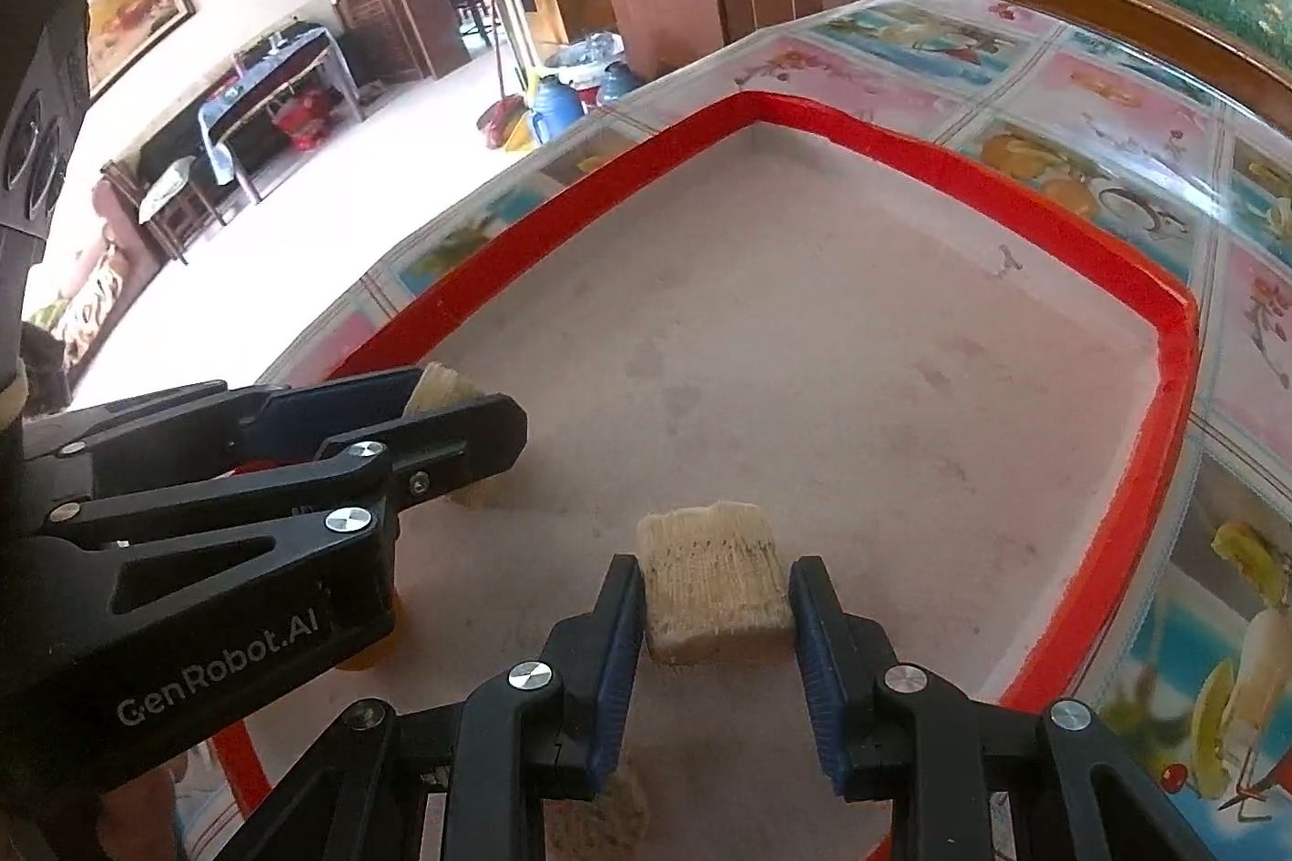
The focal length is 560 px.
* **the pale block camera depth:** 0.10 metres
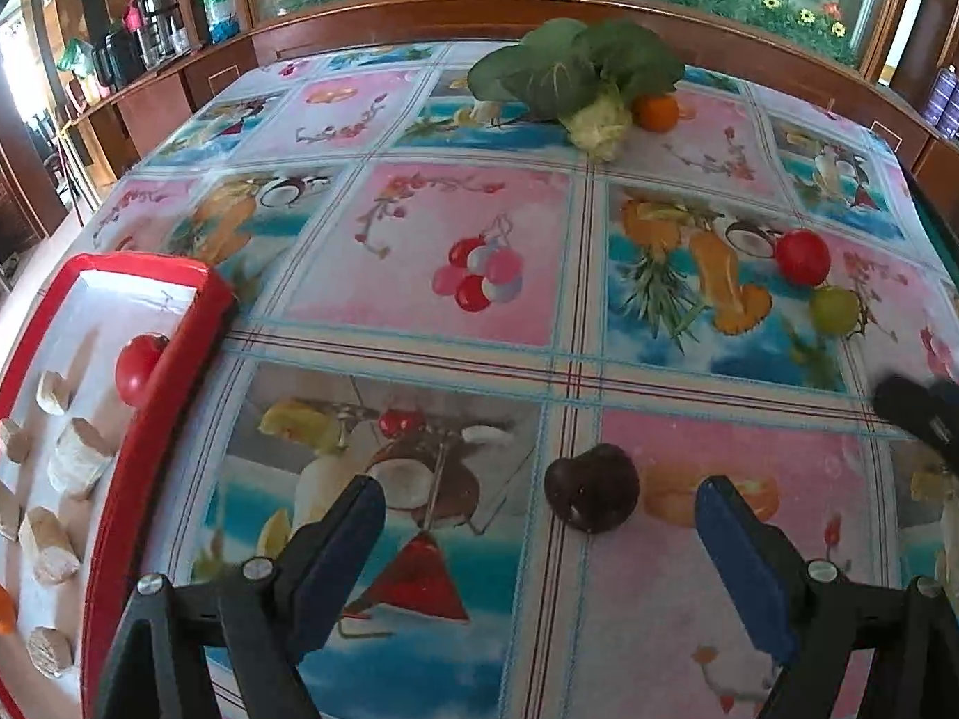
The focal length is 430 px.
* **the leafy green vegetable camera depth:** 0.21 metres
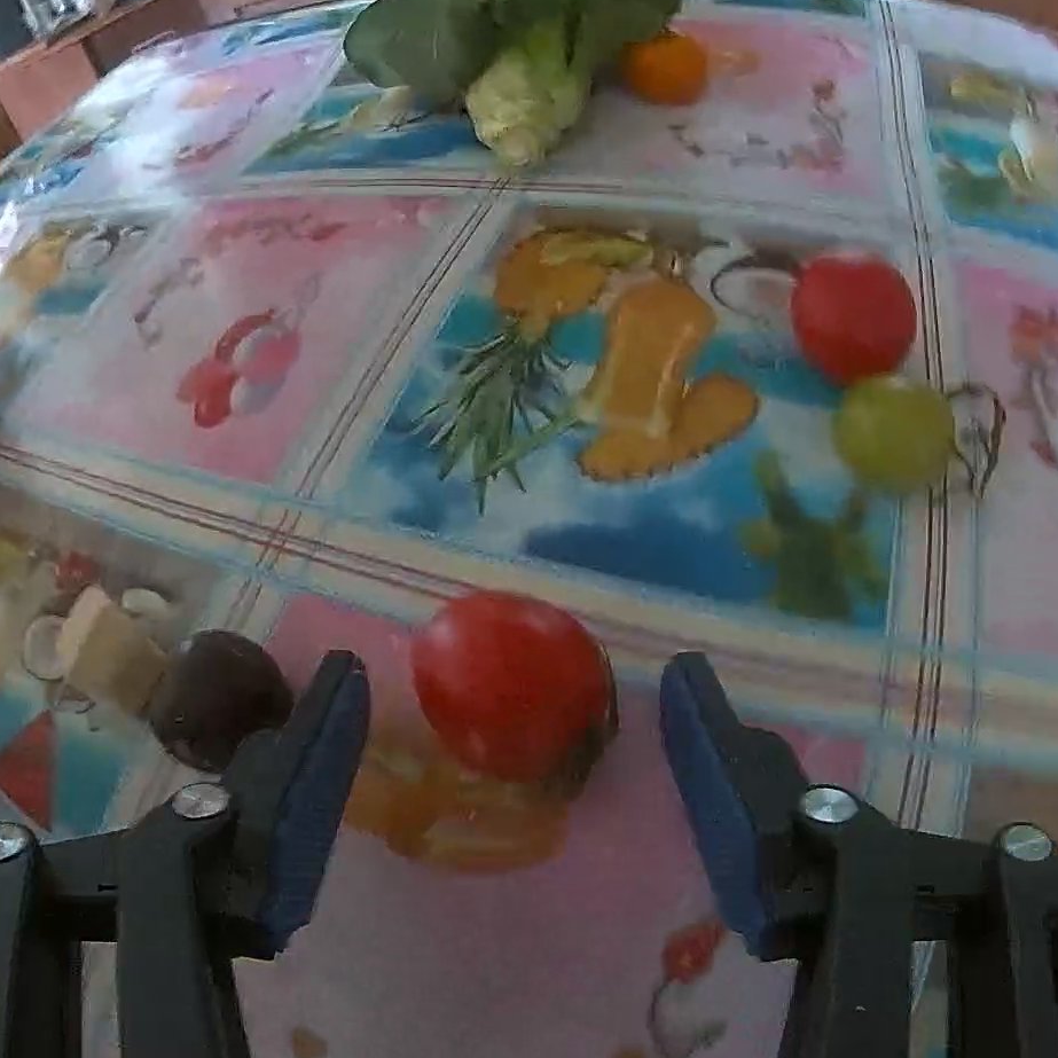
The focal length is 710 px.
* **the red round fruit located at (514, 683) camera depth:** 0.11 metres
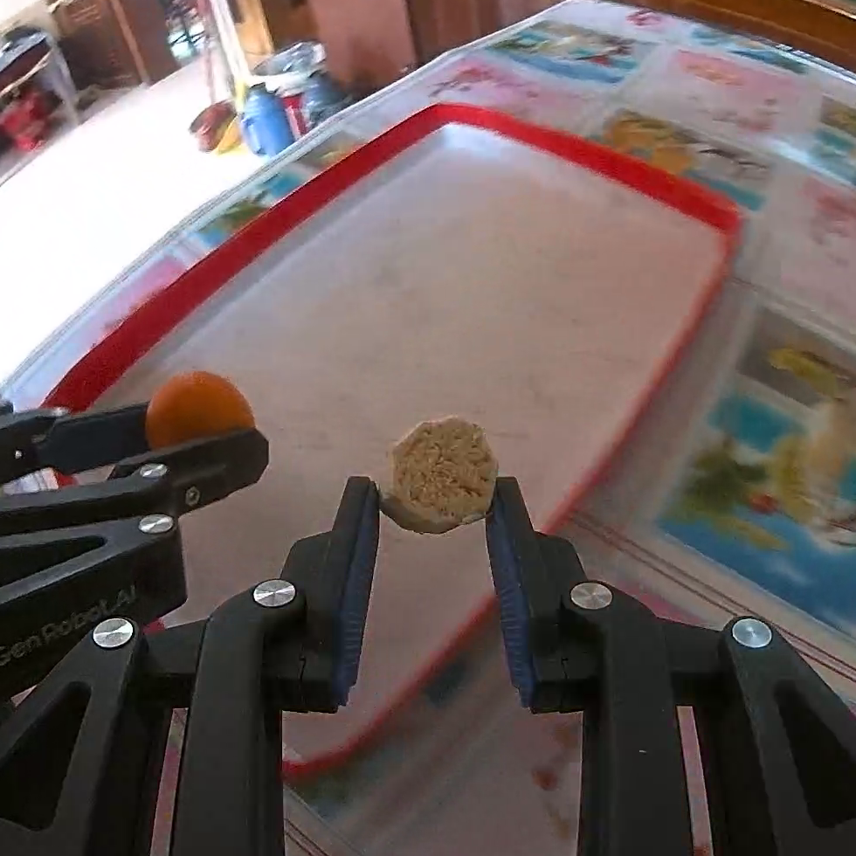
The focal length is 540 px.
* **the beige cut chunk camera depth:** 0.11 metres
